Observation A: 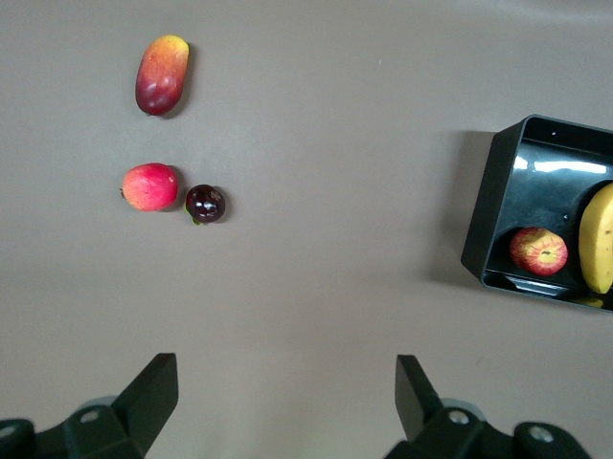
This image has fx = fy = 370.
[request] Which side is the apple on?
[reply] right
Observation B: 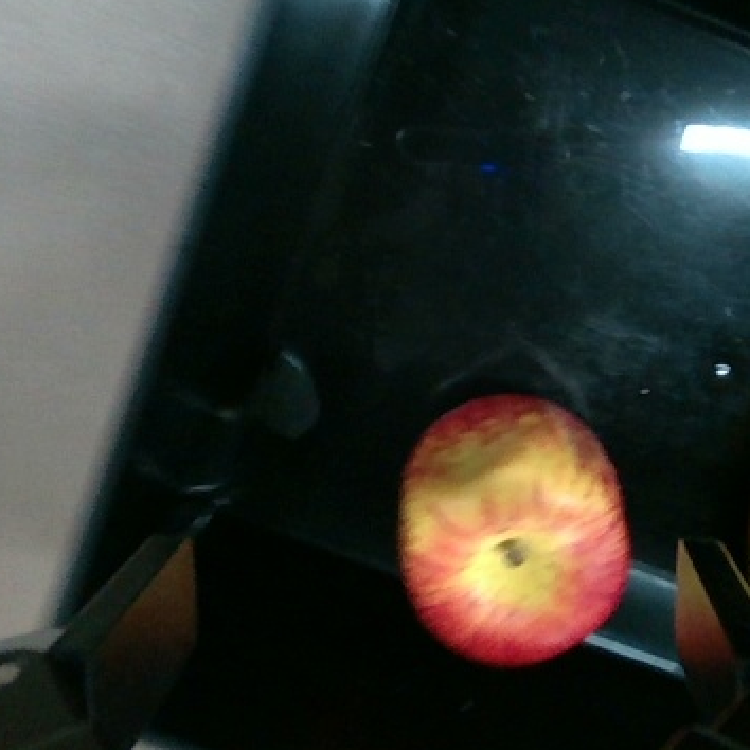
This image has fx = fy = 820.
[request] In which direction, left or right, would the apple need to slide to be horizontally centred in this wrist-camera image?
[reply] left
